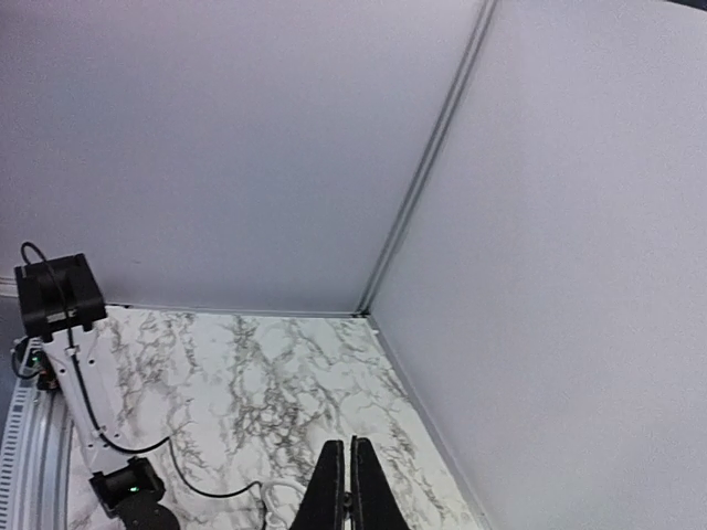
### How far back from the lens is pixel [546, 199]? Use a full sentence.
Relative to the camera, pixel [546, 199] sits at a depth of 594 mm.

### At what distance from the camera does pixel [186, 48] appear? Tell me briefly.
Pixel [186, 48] appears at a camera distance of 586 mm.

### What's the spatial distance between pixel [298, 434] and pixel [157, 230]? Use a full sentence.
Pixel [157, 230] lies at a distance from pixel [298, 434] of about 524 mm.

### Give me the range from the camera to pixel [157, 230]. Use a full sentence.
The estimated depth of pixel [157, 230] from the camera is 773 mm.

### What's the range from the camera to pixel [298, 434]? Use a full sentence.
Relative to the camera, pixel [298, 434] sits at a depth of 666 mm.

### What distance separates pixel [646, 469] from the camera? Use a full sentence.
From where the picture was taken, pixel [646, 469] is about 363 mm away.

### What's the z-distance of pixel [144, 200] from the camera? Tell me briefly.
Along the camera's viewing axis, pixel [144, 200] is 724 mm out.

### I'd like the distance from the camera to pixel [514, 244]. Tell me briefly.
Judging by eye, pixel [514, 244] is 653 mm from the camera.

